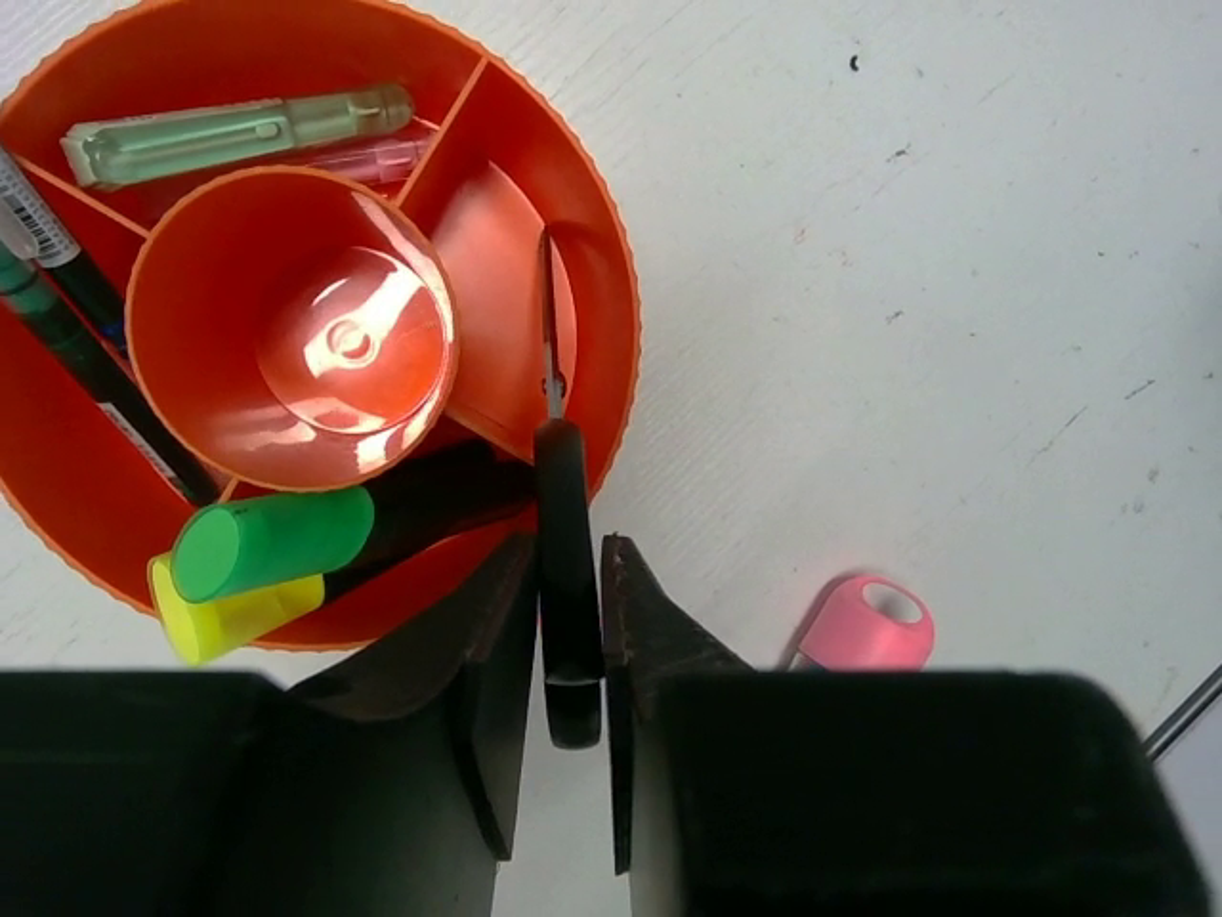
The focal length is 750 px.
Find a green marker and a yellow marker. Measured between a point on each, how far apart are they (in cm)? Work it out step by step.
Green marker: pixel (243, 545), depth: about 13.9 cm
Yellow marker: pixel (201, 629), depth: about 15.5 cm
Difference across the image: about 2.5 cm
Depth difference = 15.5 - 13.9 = 1.6 cm
Straight-line distance = sqrt(difference across the image^2 + depth difference^2) = sqrt(2.5^2 + 1.6^2) = 3.0 cm
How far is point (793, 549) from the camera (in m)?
0.304
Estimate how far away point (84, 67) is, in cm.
15.7
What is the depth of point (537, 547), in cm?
13.7
